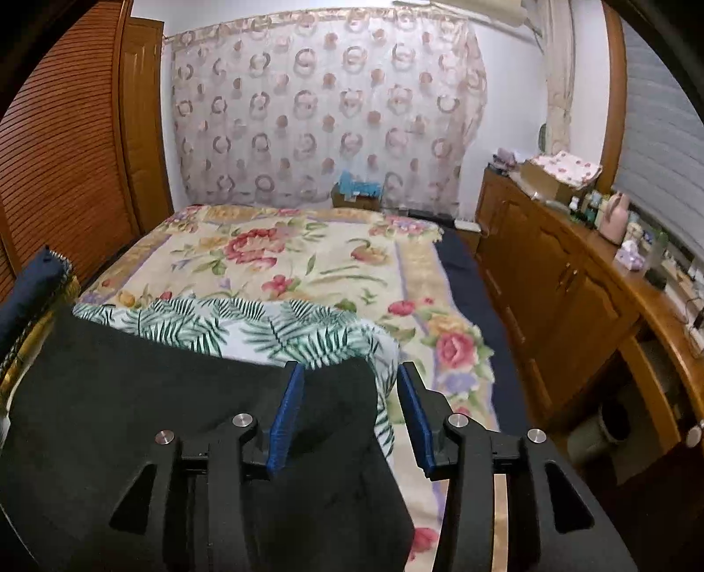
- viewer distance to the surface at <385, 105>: 56.3 in
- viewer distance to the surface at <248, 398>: 5.9 in
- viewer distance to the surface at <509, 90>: 48.1 in
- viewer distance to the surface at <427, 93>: 52.6 in
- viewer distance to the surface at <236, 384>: 6.2 in
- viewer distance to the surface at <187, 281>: 29.2 in
